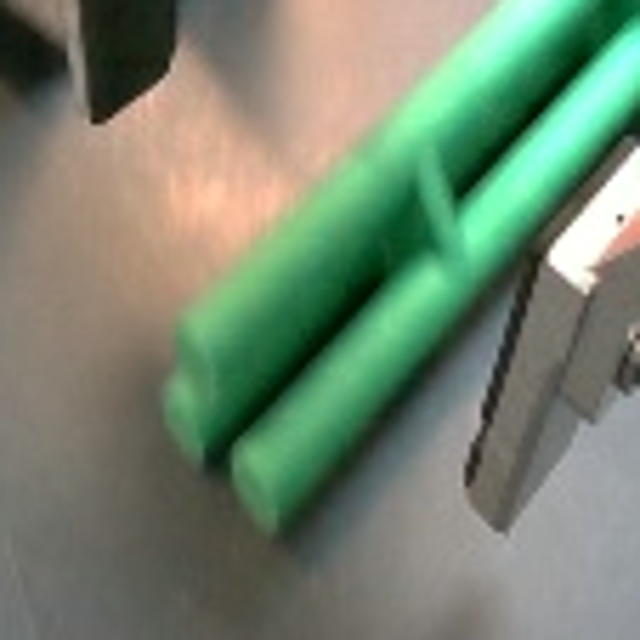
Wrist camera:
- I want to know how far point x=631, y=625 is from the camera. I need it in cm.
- 16 centimetres.
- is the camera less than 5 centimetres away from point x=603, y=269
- No.
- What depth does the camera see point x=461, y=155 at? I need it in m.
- 0.18 metres.
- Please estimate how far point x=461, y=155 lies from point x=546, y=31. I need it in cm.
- 3 centimetres.
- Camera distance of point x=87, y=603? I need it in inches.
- 6 inches.
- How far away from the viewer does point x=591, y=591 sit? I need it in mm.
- 159 millimetres.
